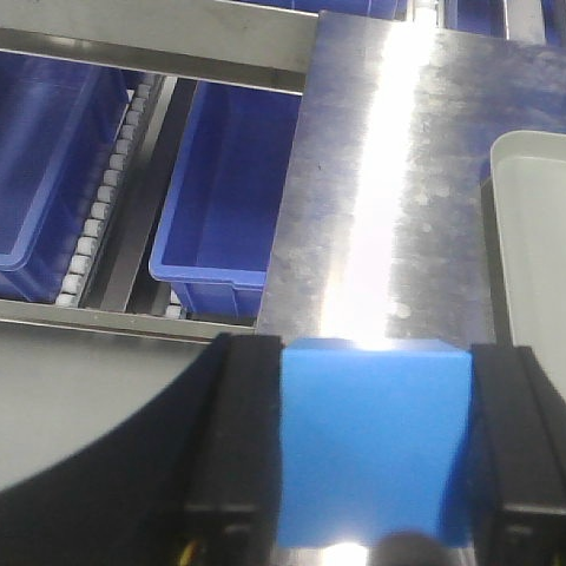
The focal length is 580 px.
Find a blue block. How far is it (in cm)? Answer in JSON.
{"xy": [373, 412], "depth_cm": 10.4}
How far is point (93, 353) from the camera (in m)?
1.02
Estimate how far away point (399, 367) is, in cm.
10.3
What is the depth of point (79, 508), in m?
0.06
